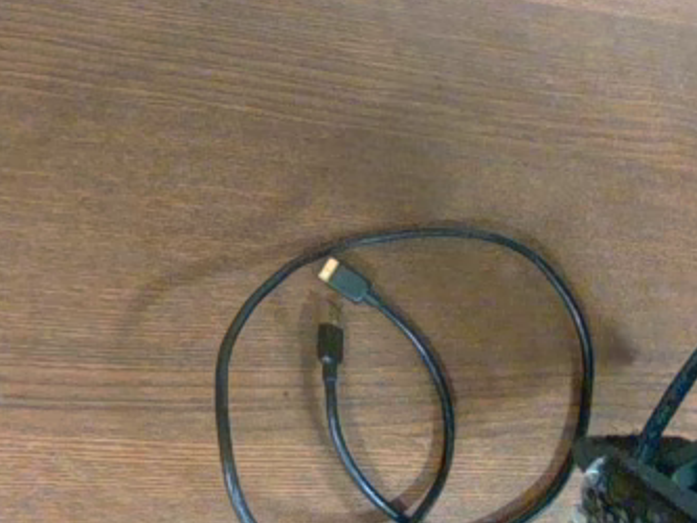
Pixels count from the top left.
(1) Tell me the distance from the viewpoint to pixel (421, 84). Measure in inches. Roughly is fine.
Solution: 16 in
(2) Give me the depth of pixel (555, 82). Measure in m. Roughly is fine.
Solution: 0.44 m
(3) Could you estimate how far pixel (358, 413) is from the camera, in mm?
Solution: 359 mm
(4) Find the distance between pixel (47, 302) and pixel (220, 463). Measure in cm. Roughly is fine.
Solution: 12 cm
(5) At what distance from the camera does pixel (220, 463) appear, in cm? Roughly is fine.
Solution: 33 cm
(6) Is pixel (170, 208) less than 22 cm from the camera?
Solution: No
